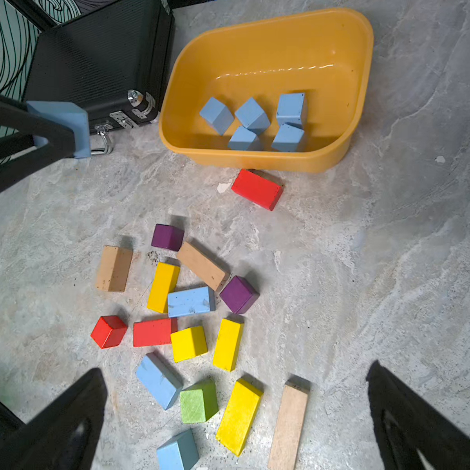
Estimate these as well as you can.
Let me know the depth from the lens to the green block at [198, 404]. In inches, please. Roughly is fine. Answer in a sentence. The camera is 11 inches from the green block at [198, 404].
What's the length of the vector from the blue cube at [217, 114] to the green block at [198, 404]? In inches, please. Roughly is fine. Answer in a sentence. It's about 13 inches.
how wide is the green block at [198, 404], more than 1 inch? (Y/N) Y
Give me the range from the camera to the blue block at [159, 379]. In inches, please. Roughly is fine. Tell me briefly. 13 inches from the camera.
